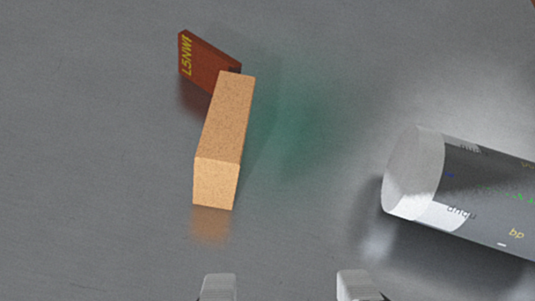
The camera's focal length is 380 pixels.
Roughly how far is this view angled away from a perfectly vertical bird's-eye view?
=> around 39 deg
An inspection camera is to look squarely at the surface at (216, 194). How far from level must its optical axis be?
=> around 0 deg
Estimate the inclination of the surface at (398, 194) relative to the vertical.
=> around 0 deg
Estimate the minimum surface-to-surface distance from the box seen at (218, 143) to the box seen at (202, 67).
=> around 0.6 inches
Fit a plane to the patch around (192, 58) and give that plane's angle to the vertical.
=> around 0 deg
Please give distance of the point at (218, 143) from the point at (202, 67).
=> around 3.8 inches
